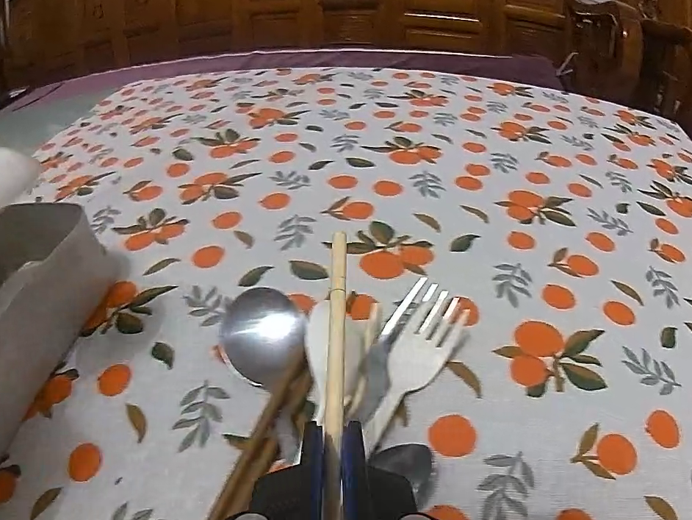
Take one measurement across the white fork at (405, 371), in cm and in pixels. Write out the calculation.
Physical span ≈ 2.2 cm
Opposite edges: (388, 358), (424, 386)
Apparent span = √((424 − 388)² + (386 − 358)²) = 46 px
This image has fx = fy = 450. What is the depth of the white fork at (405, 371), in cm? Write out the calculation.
Depth = focal length × physical span ÷ apparent span = 450 × 2.2 ÷ 46 = 21.5 cm
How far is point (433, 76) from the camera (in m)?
0.512
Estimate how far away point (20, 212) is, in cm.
26.5
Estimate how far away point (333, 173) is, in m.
0.340
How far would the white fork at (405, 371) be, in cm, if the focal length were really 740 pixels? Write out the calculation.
Depth = focal length × physical span ÷ apparent span = 740 × 2.2 ÷ 46 = 35.4 cm
